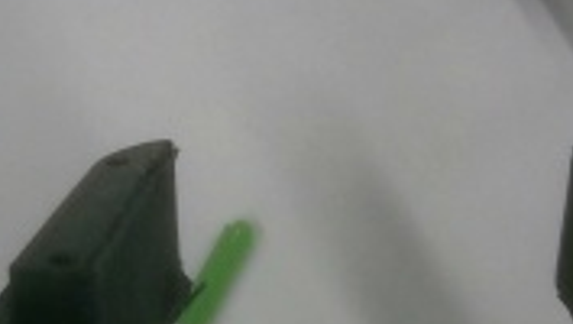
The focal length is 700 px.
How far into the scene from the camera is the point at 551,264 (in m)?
0.151

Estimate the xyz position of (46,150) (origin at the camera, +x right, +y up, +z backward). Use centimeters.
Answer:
(-5.3, 0.3, -15.6)

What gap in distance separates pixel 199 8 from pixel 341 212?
56 mm

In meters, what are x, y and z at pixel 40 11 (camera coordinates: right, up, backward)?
(-0.056, 0.034, -0.161)

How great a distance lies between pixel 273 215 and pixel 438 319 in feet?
0.137

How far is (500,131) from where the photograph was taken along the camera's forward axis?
0.155 m

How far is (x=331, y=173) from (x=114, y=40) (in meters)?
0.057

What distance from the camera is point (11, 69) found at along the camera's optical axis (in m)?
0.159

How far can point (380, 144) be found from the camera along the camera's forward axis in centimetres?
15.5

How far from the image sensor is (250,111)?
157 mm

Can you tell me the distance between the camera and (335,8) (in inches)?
6.29

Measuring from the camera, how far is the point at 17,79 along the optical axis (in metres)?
0.158

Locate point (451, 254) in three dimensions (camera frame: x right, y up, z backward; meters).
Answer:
(0.036, -0.020, -0.152)

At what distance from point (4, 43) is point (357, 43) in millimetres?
80

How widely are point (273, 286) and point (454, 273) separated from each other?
0.128ft

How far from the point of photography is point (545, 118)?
0.510 feet

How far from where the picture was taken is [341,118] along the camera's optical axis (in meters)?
0.156

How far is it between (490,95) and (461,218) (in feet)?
0.094
